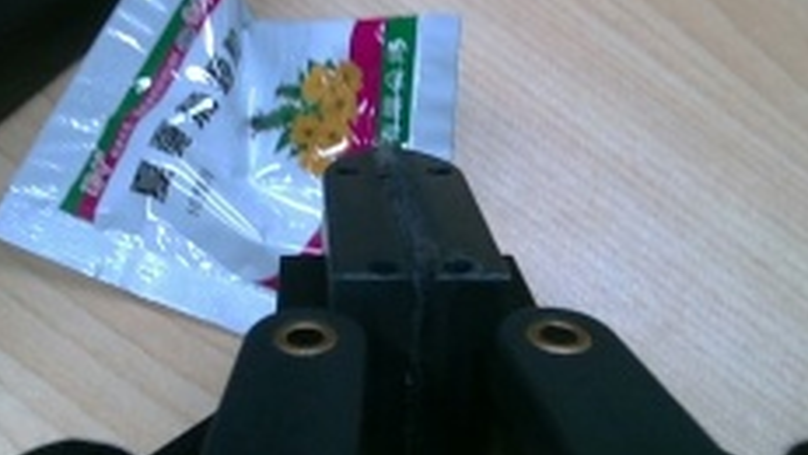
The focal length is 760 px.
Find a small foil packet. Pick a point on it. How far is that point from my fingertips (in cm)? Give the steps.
Where the fingertips would meet: at (384, 201), depth ~ 11.2 cm
Small foil packet: at (218, 99), depth ~ 15.2 cm
Ahead = object depth - fingertip depth = 15.2 - 11.2 = 4.0 cm
Right of the fingertips ~ -3.0 cm
Down from the fingertips ~ -1.8 cm
Straight-line distance = sqrt(ahead**2 + right**2 + down**2) = sqrt(4.0**2 + (-3.0)**2 + (-1.8)**2) = 5.3 cm
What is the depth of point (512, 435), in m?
0.070
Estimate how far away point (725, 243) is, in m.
0.155
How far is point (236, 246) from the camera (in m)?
0.143
